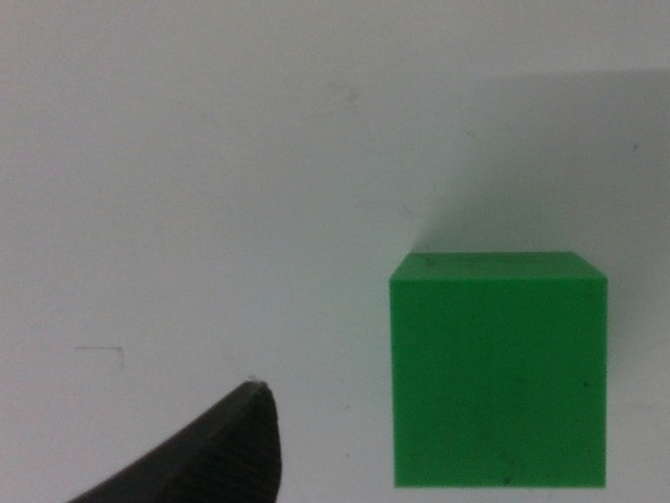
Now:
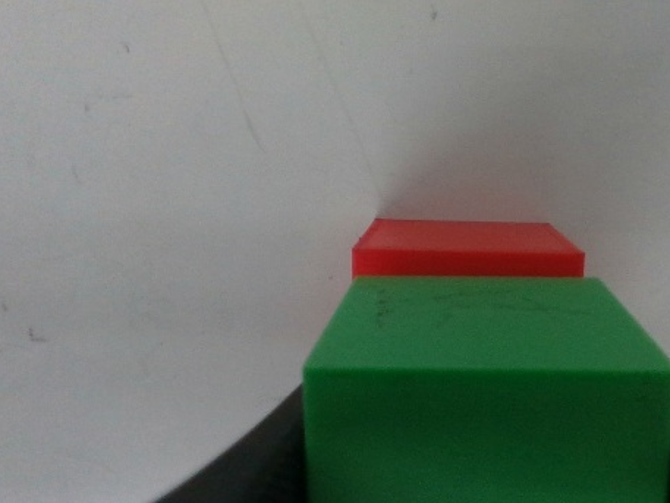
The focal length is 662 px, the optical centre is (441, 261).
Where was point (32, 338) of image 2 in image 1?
out of view
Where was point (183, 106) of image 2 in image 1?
out of view
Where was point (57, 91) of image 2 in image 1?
out of view
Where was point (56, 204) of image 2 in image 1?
out of view
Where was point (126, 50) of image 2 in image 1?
out of view
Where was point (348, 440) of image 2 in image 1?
moved
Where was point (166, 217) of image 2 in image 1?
out of view
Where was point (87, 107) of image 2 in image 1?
out of view
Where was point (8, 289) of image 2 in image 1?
out of view
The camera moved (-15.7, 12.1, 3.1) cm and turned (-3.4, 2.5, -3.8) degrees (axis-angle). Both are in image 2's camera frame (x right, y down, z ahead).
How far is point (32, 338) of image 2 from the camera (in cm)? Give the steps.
Match in image 1: out of view, so can't triangulate
Depth ~ 19.3 cm
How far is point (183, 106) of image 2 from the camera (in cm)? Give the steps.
Match in image 1: out of view, so can't triangulate
Depth ~ 17.8 cm
